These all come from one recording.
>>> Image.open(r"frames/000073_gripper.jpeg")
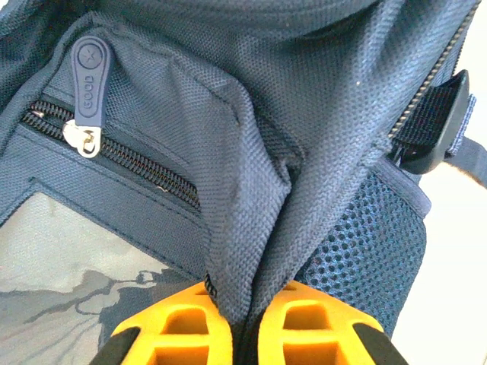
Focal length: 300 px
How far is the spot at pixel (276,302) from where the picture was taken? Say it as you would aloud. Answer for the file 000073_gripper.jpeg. Seven centimetres
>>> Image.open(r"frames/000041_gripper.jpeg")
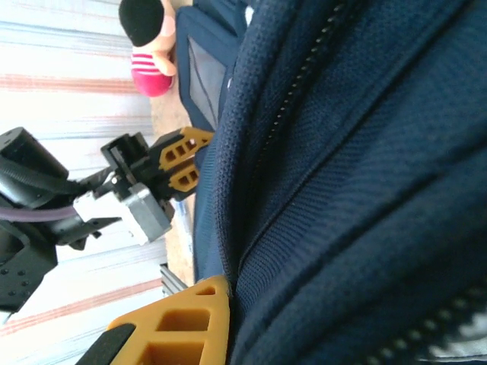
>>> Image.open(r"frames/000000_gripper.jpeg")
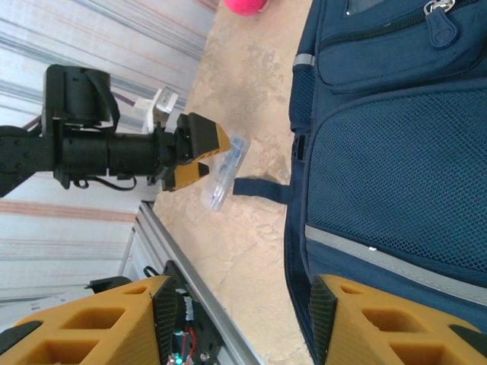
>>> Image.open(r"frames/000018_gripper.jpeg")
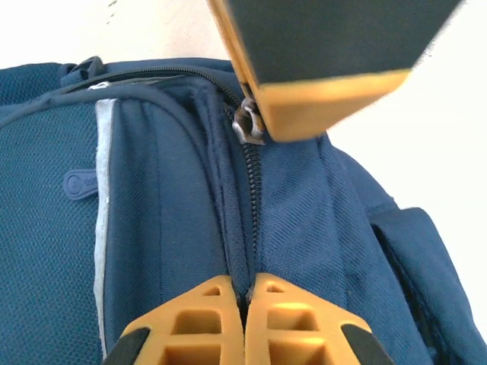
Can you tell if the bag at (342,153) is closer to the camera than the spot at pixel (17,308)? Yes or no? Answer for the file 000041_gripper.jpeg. Yes
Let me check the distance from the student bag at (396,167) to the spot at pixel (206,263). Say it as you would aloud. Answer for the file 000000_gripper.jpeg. Thirty-six centimetres
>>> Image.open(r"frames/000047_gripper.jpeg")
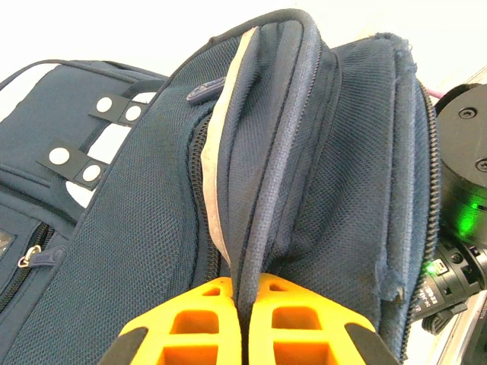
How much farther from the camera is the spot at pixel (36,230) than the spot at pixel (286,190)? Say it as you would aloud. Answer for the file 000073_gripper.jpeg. Six centimetres
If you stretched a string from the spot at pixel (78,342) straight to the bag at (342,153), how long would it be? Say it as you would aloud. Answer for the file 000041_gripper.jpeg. Eighty-nine centimetres
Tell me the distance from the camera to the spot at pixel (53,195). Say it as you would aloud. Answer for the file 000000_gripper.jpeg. Sixty-two centimetres
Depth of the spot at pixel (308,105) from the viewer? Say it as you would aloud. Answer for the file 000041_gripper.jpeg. Seven centimetres
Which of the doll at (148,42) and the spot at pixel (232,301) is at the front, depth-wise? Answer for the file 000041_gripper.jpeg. The spot at pixel (232,301)
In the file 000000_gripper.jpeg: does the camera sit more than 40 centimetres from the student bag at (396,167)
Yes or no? No
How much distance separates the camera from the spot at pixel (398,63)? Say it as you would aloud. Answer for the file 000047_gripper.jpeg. Nine centimetres
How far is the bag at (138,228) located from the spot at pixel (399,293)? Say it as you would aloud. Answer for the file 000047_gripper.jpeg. Nine centimetres
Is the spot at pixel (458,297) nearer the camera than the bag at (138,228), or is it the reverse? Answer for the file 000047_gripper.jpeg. The bag at (138,228)
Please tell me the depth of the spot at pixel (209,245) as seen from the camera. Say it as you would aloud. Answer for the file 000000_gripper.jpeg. Forty-eight centimetres
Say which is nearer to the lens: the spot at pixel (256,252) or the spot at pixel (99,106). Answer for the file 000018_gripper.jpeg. The spot at pixel (256,252)
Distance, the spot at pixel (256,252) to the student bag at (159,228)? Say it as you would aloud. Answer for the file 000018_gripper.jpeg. Four centimetres
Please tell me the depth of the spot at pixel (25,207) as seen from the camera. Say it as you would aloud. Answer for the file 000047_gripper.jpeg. Twenty-four centimetres
